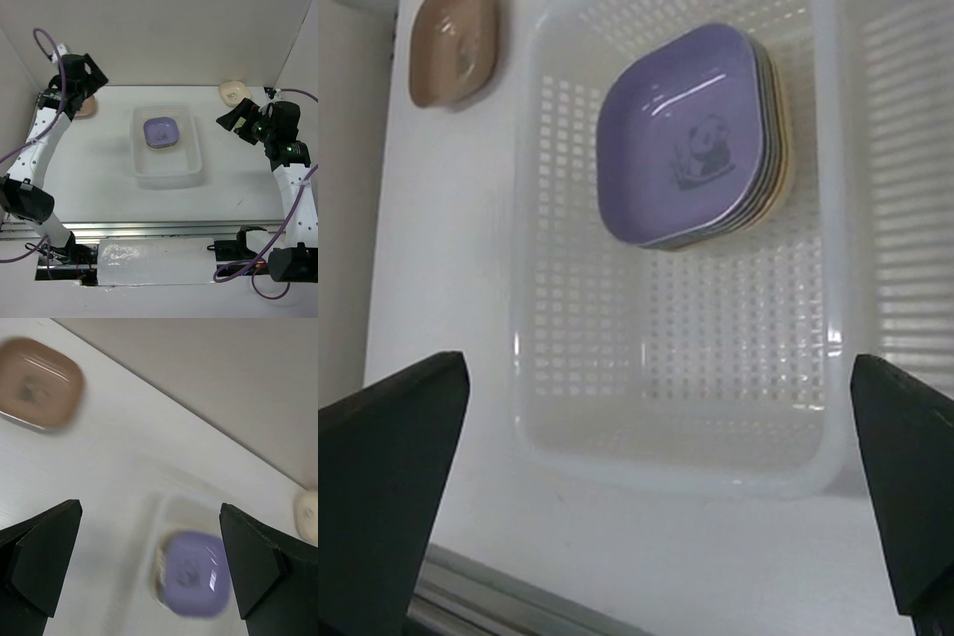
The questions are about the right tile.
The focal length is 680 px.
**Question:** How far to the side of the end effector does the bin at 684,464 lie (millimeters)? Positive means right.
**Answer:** 7

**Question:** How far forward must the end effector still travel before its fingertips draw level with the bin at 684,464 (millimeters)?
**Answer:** 93

